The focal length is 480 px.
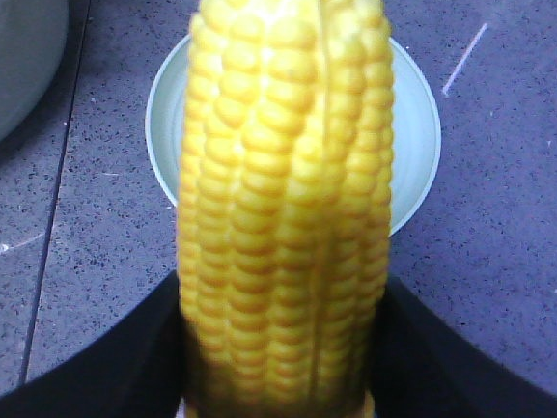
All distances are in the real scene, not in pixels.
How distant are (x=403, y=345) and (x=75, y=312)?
0.25 m

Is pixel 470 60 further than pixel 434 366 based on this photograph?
Yes

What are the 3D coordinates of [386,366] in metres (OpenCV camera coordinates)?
(0.023, 0.034, 0.104)

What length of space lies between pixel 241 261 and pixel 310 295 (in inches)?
0.58

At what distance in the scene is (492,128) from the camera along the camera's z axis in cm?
35.6

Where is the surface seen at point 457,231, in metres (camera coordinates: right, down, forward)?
(0.122, 0.015, 0.328)

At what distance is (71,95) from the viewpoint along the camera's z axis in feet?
1.11

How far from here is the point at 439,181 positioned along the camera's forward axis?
33.9 cm

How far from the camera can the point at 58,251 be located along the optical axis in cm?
30.3

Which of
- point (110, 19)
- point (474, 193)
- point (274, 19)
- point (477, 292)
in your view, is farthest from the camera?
point (110, 19)

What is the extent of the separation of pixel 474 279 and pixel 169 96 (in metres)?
0.24

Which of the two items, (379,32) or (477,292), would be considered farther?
(477,292)

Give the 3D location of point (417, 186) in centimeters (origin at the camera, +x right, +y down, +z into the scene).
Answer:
(9.2, -1.5, 31.4)

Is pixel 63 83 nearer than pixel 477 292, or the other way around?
pixel 477 292

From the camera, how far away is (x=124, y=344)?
0.268 ft

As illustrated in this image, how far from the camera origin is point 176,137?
0.33m

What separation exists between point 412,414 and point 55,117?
1.038 ft

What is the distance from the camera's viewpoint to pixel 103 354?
7.8cm

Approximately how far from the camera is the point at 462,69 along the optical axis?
0.37 metres

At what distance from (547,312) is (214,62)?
31.3cm

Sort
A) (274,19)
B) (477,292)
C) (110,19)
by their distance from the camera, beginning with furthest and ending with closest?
(110,19) → (477,292) → (274,19)

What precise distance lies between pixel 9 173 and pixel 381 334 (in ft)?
0.96

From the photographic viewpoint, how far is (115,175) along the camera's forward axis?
12.64 inches
